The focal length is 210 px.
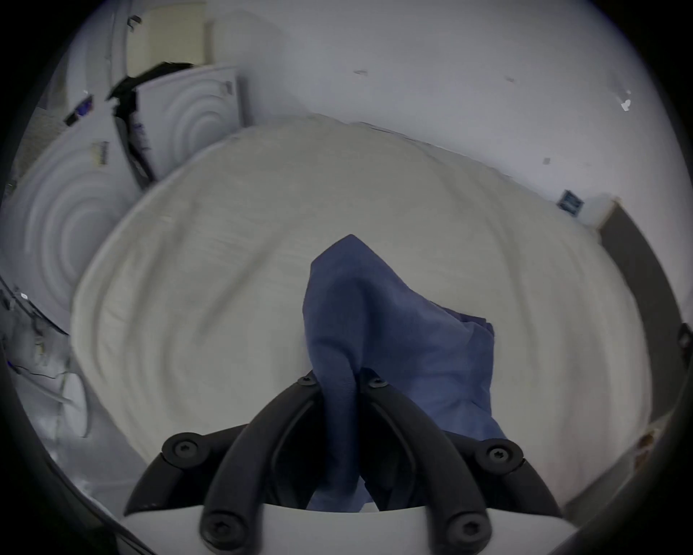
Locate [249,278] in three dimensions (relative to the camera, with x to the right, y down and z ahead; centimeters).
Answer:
(-12.3, -0.1, 24.1)

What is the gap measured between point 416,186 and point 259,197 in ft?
1.077

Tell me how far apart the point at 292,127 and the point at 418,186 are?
1.821 ft

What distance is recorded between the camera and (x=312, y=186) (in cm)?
36.7

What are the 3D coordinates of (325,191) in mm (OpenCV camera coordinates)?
(-39, -162, 359)

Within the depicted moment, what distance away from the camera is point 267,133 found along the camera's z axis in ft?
1.897

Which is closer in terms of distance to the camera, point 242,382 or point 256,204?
point 242,382

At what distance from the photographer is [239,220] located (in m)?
0.297

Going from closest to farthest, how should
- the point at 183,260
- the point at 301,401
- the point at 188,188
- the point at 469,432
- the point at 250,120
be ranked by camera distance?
1. the point at 301,401
2. the point at 469,432
3. the point at 183,260
4. the point at 188,188
5. the point at 250,120

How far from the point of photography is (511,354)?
20.9 centimetres

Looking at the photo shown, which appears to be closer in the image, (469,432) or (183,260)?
(469,432)

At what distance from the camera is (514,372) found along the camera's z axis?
19.4 cm

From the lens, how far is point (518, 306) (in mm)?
252

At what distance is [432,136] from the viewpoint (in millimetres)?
749

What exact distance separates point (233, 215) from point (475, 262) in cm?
41.2

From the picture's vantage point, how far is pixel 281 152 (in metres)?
0.466

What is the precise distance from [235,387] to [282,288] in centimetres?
12.4

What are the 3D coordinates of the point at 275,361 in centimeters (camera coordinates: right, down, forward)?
(-7.2, 8.4, 19.0)

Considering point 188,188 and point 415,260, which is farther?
point 188,188

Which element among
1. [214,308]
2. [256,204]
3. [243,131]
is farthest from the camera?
[243,131]

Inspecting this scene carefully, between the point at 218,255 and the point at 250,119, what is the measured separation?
1152 millimetres

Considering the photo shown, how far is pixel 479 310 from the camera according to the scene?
0.245m

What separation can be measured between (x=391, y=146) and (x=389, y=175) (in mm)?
257
